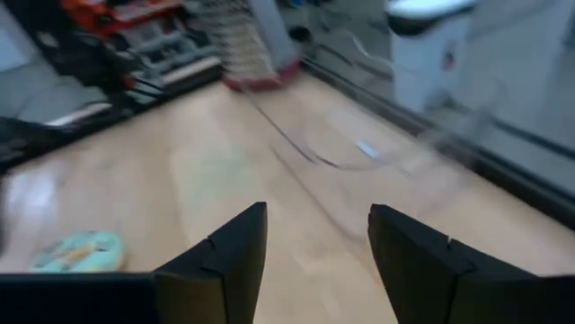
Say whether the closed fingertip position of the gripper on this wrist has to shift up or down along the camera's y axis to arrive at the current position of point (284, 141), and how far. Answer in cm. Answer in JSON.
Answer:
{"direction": "up", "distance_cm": 5.0}

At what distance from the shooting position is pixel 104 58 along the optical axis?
0.535 m

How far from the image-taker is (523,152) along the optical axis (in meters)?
0.292

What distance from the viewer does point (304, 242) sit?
0.947 feet

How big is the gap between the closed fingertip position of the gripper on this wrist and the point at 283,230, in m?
0.203

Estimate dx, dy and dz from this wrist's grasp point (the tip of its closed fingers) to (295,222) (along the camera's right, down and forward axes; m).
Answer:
(-0.004, 0.044, 0.200)

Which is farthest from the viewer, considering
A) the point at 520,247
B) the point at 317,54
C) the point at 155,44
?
the point at 155,44

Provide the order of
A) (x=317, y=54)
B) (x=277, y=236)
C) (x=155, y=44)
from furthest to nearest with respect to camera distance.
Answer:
(x=155, y=44)
(x=317, y=54)
(x=277, y=236)

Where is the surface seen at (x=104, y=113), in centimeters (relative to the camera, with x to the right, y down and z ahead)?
(-39.6, -10.7, 61.8)

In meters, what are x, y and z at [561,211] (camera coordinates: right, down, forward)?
(0.226, 0.039, 0.238)

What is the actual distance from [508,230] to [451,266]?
245 mm

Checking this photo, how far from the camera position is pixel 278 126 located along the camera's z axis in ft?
1.493

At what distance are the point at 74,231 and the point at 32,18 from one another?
14.05 inches

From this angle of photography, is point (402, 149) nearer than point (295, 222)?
No

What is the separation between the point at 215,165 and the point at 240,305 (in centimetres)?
36.4

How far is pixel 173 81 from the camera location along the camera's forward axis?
67.3cm

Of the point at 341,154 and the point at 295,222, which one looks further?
the point at 341,154

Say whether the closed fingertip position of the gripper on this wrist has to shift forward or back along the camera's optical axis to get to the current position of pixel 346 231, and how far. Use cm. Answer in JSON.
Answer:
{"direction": "forward", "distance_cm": 17.6}

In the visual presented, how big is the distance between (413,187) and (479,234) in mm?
74

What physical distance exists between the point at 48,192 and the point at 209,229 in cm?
33.9

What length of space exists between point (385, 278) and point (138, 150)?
512 millimetres

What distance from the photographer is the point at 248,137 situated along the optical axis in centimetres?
45.5

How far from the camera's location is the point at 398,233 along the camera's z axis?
8.1 cm

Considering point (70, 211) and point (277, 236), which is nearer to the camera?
point (277, 236)

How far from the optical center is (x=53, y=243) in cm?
37.6

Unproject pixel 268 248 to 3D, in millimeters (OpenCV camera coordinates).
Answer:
(-21, 85, 292)

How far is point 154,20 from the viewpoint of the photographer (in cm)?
191.7
